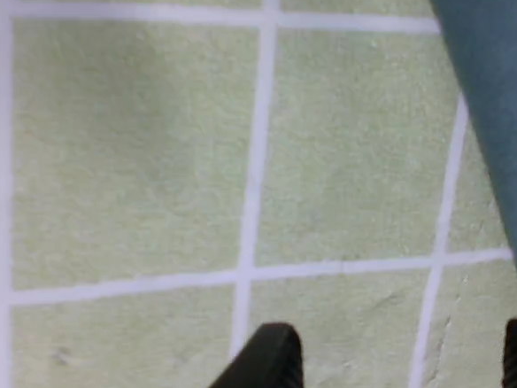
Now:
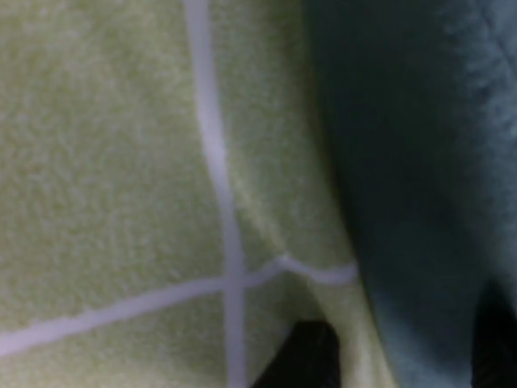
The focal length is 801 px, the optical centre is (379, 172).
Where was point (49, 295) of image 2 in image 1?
[351, 245]
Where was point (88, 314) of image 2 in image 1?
[369, 263]
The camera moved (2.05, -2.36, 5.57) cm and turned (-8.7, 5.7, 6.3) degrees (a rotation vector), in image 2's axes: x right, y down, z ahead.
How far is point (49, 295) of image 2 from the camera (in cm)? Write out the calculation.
Match in image 1: (351, 245)
Lens distortion: small
Without the rotation = (351, 245) rotated by (8.7, -5.7, -6.3) degrees = (272, 130)
Parallax in x = 272 − 49 = 223 px
Pixels from centre = 272 − 379 = -107 px
Depth = (focal length × move right − pixels from centre × move ahead) / parallax = (801 × 2.05 − (-107) × 5.57) / 223 = (1642.05 − (-595.99)) / 223 = 2238.04 / 223 = 10.0 cm
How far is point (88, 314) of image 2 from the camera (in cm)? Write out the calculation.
Match in image 1: (369, 263)
Lens distortion: small
Without the rotation = (369, 263) rotated by (8.7, -5.7, -6.3) degrees = (293, 146)
Parallax in x = 293 − 88 = 205 px
Pixels from centre = 293 − 379 = -86 px
Depth = (focal length × move right − pixels from centre × move ahead) / parallax = (801 × 2.05 − (-86) × 5.57) / 205 = (1642.05 − (-479.02)) / 205 = 2121.07 / 205 = 10.3 cm
